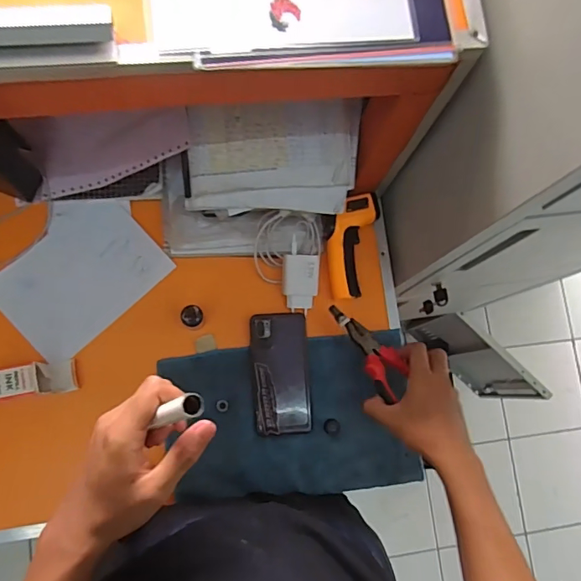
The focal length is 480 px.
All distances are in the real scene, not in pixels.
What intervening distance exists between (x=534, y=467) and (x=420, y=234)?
1.22 metres

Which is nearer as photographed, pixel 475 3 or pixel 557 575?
pixel 475 3

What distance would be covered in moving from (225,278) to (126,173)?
0.19m

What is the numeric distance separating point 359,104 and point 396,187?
128mm

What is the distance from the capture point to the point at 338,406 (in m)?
0.65

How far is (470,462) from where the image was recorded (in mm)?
490

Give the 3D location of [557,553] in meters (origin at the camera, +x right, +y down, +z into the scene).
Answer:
(0.844, 0.837, 1.459)

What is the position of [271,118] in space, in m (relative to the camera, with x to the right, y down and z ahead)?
(-0.024, -0.204, 0.593)

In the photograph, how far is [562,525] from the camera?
148.8 centimetres

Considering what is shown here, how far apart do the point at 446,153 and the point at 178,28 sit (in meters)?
0.32

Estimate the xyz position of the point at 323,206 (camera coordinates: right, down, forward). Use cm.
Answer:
(4.0, -10.2, 60.7)

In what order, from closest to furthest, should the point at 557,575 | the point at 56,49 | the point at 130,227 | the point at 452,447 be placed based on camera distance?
the point at 56,49 < the point at 452,447 < the point at 130,227 < the point at 557,575

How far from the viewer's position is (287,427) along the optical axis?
621 mm

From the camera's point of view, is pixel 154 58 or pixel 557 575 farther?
pixel 557 575

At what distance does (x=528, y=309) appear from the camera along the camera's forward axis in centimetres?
155.7

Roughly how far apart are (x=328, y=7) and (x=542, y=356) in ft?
5.02

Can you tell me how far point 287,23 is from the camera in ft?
1.33

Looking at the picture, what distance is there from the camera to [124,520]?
33.3cm

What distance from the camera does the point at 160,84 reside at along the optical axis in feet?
1.95

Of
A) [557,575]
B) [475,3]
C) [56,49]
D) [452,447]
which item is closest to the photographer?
[56,49]

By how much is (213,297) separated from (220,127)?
21.8 cm

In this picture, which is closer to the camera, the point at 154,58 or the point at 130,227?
the point at 154,58

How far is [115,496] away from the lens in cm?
33.1
